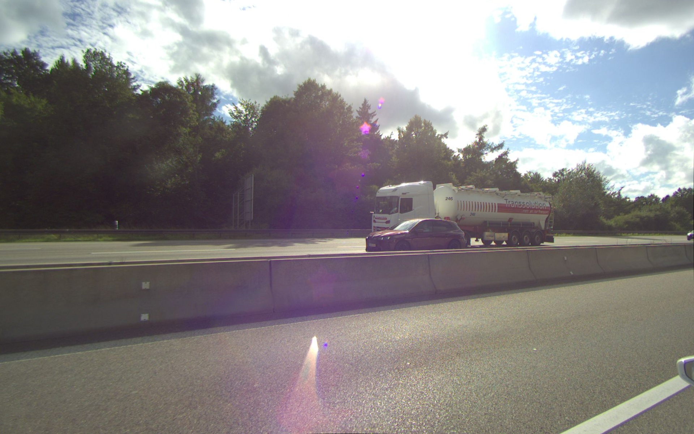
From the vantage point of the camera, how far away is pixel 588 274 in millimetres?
10398

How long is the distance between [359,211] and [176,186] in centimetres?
2026

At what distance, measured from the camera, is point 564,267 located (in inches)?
402

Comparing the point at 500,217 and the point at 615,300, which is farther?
the point at 500,217

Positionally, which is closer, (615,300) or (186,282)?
(186,282)

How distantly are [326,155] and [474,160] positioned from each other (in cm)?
3205

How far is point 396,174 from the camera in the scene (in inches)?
2025

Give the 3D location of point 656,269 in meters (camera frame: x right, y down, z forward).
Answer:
(10.03, 1.58, 11.62)

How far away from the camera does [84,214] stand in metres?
35.4

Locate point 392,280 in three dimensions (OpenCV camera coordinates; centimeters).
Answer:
(86, 117, 715)

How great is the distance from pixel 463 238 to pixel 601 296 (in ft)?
30.6

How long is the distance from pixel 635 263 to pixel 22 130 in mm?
52151

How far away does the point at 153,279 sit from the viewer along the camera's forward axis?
5070 mm

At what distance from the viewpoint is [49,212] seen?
115 feet

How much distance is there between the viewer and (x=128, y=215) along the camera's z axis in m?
36.3

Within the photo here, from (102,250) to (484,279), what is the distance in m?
15.5

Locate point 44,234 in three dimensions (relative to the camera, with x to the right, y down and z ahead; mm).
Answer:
(-19568, 916, 22838)

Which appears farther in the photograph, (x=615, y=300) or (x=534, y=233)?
(x=534, y=233)

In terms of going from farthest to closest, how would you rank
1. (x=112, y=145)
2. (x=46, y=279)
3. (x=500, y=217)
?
1. (x=112, y=145)
2. (x=500, y=217)
3. (x=46, y=279)

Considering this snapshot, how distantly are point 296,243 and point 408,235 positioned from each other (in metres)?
8.24

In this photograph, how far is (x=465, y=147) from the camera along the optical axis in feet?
219

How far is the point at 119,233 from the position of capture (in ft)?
89.9

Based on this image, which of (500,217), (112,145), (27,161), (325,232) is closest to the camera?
(500,217)
